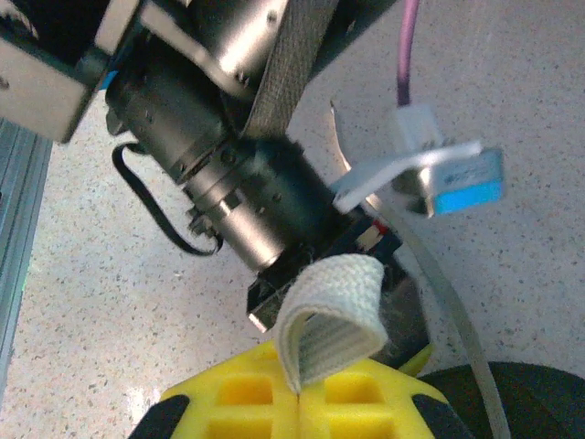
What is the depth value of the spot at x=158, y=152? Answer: 14.5 centimetres
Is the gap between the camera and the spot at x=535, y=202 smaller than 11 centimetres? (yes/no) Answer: no
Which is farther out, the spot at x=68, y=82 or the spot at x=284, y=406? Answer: the spot at x=68, y=82
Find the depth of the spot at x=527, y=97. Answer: 35.0 centimetres
